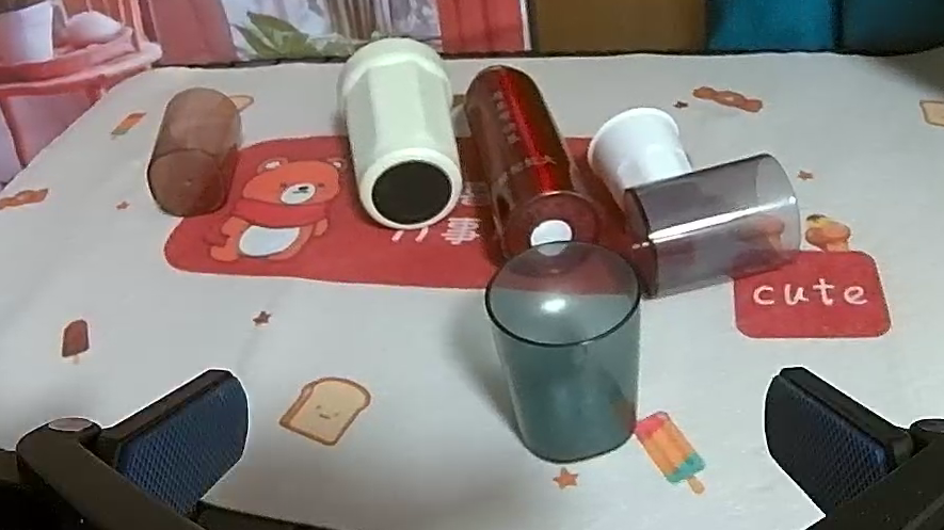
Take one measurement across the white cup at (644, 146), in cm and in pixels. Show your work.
Physical span ≈ 6.1 cm
Edges: (594, 168), (678, 132)
Apparent span = √((678 − 594)² + (168 − 132)²) = 91 px
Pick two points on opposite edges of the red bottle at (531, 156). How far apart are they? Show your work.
Physical span ≈ 5.6 cm
Edges: (483, 170), (565, 148)
Apparent span = √((565 − 483)² + (170 − 148)²) = 85 px
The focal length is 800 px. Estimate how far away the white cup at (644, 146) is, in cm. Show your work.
Depth = focal length × physical span ÷ apparent span = 800 × 6.1 ÷ 91 = 53.6 cm
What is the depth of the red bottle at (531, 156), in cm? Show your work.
Depth = focal length × physical span ÷ apparent span = 800 × 5.6 ÷ 85 = 52.7 cm
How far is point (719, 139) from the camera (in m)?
0.605
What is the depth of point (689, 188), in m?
0.452
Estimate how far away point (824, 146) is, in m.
0.581
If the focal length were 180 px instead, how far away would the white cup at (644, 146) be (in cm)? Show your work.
Depth = focal length × physical span ÷ apparent span = 180 × 6.1 ÷ 91 = 12.1 cm
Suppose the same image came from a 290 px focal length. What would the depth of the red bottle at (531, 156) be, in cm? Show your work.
Depth = focal length × physical span ÷ apparent span = 290 × 5.6 ÷ 85 = 19.1 cm
